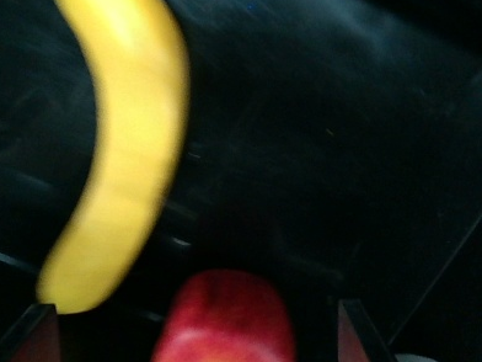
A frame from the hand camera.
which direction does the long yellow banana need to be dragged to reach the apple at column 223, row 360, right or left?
Right
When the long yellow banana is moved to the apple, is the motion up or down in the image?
Down
